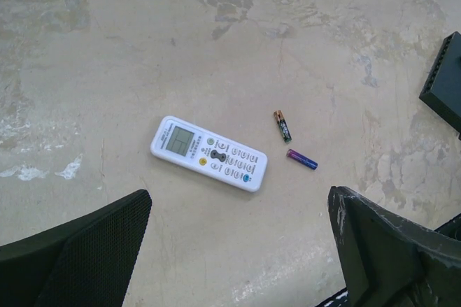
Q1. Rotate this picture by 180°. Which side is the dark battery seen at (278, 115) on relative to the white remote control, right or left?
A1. left

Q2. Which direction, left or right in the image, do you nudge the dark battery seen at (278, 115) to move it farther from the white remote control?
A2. right

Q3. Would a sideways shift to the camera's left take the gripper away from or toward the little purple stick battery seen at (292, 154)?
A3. away from

